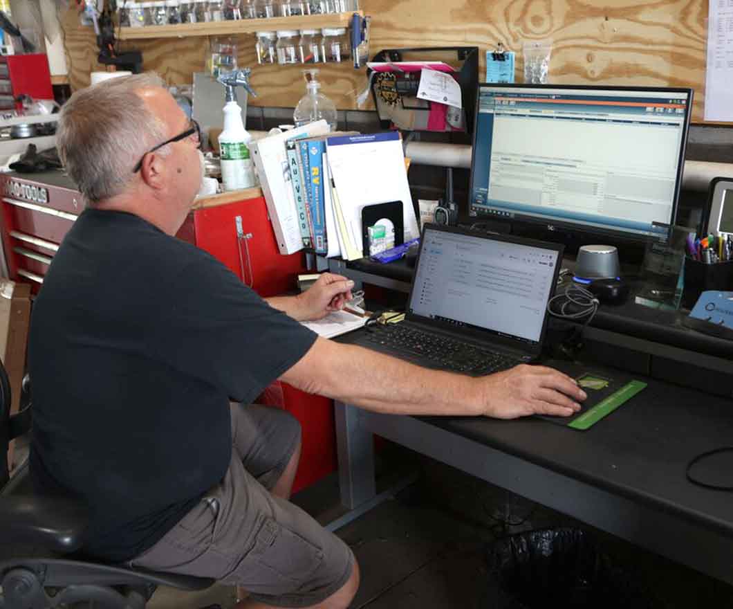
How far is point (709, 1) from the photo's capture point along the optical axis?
1607 mm

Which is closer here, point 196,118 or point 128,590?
point 128,590

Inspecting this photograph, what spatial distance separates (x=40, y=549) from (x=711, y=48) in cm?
166

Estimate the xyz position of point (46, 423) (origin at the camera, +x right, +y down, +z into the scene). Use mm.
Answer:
(-556, 206, 1288)

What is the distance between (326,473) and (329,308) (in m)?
0.67

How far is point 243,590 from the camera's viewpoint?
193 centimetres

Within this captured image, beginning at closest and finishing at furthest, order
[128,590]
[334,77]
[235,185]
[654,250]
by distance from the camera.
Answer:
[128,590] → [654,250] → [235,185] → [334,77]

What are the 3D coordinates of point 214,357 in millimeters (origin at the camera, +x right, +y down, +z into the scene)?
(-244, 85, 1191)

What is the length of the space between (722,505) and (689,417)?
11.8 inches

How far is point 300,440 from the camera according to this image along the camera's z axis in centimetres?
182

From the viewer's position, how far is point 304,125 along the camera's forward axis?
216 cm

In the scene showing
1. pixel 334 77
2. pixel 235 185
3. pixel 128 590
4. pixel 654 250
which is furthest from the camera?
pixel 334 77

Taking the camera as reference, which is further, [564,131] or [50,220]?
[50,220]

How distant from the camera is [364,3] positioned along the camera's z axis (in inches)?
90.9

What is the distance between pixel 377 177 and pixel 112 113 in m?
0.93

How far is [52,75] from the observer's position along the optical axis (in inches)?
139

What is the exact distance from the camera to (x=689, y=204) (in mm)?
1741

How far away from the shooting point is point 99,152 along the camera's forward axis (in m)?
1.28

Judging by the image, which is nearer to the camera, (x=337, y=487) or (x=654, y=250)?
(x=654, y=250)

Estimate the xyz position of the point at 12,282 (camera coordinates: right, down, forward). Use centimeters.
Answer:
(-139, -9, 291)

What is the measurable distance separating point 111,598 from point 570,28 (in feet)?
5.36

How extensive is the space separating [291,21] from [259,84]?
418 mm

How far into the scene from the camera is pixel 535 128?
1.80 m
